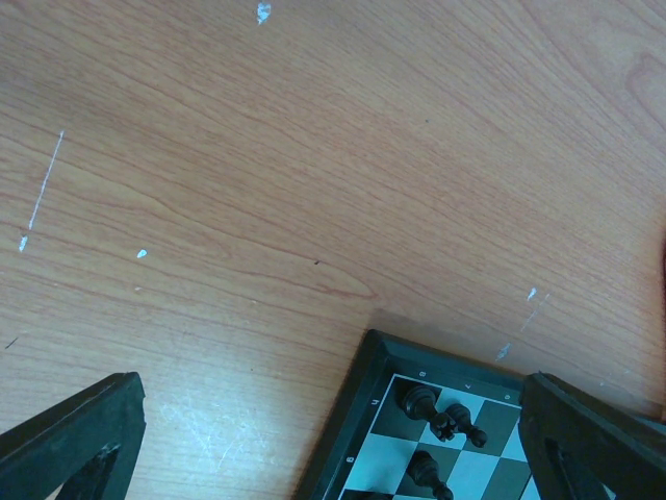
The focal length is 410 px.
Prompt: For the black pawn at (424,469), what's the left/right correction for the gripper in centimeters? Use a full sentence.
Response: The lateral offset of the black pawn at (424,469) from the gripper fingertips is 4.9cm to the right.

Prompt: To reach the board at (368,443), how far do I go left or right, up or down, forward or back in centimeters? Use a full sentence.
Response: Getting the fingertips onto the board at (368,443) requires moving 1.9cm to the right, 10.0cm down and 7.1cm forward.

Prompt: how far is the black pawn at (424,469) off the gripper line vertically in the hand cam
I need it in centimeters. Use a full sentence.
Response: In the eye-in-hand camera, the up/down gap between the gripper's aim and the black pawn at (424,469) is 12.2cm down.

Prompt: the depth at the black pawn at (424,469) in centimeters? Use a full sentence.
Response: The camera sees the black pawn at (424,469) at a depth of 21.3cm.

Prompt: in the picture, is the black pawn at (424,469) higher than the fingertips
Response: No.

